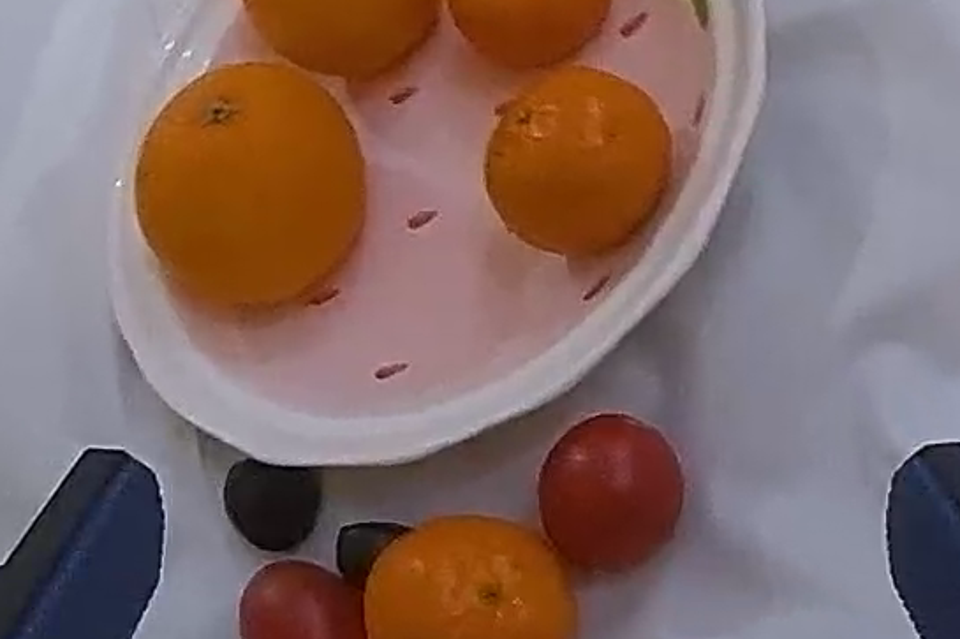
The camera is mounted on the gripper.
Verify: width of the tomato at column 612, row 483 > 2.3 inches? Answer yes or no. no
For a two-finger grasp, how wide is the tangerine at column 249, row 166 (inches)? 2.4 inches
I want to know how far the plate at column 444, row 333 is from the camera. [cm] 26.9 centimetres
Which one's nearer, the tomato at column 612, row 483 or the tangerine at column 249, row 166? the tomato
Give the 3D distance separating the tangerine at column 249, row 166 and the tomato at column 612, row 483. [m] 0.118 metres
